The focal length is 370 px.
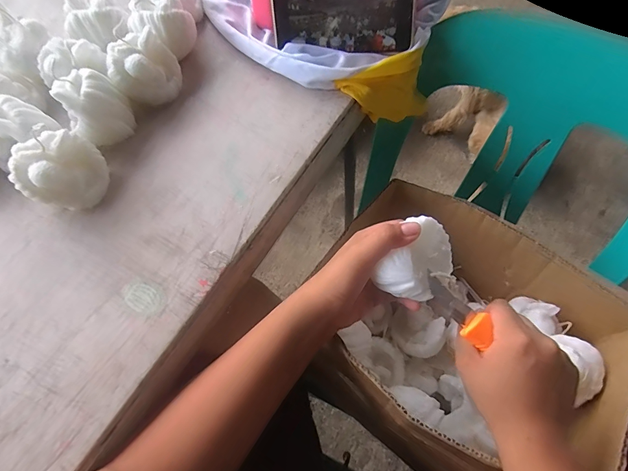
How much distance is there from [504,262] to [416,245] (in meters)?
0.214

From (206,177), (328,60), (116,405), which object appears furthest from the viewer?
(328,60)

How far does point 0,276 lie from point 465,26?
53.7 centimetres

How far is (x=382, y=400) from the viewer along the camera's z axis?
1.087 ft

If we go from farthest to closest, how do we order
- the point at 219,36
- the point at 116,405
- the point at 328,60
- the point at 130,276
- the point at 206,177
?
the point at 219,36 > the point at 328,60 > the point at 206,177 > the point at 130,276 > the point at 116,405

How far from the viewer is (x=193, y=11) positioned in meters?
0.478

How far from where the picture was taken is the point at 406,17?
40.4 centimetres

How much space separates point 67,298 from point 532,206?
1209 mm

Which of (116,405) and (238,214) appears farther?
(238,214)

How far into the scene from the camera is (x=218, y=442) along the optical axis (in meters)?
0.293

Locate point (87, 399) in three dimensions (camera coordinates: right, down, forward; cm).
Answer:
(-16.8, 12.2, 28.8)

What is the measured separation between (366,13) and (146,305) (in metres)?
0.371

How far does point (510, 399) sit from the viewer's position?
0.273m

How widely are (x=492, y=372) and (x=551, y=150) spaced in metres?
0.350

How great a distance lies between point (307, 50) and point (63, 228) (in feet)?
1.011

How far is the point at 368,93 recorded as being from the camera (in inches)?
16.69

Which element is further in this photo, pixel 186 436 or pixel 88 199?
pixel 88 199

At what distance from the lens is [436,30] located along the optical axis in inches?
17.04

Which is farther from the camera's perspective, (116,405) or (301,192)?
(301,192)

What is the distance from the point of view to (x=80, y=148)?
0.338 metres

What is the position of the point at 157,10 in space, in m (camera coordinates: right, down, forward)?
(-0.169, -0.245, 0.410)

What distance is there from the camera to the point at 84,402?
0.942 ft

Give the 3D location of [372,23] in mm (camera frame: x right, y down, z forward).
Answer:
(65, -236, 409)
